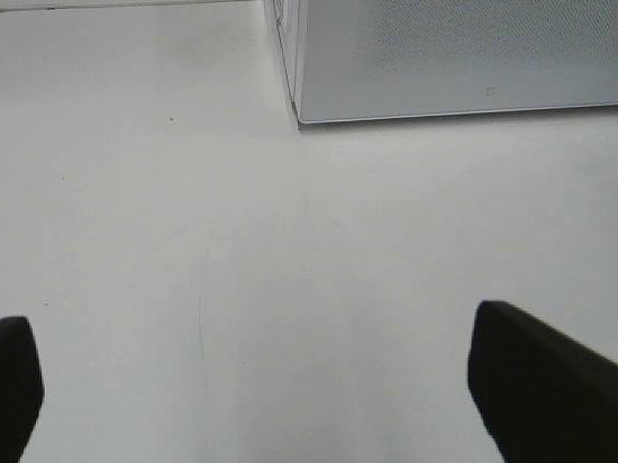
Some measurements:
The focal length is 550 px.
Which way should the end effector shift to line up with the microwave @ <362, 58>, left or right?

Right

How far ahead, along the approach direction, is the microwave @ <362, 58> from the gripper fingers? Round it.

40 centimeters

